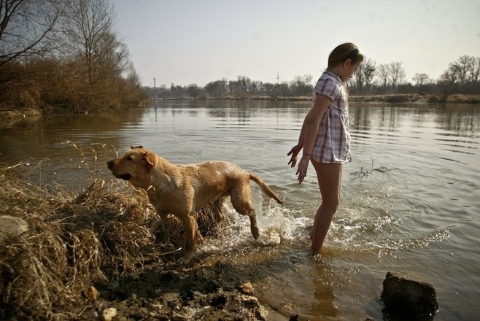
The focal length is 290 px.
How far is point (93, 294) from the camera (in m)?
2.807
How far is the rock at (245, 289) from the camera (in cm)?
317.4
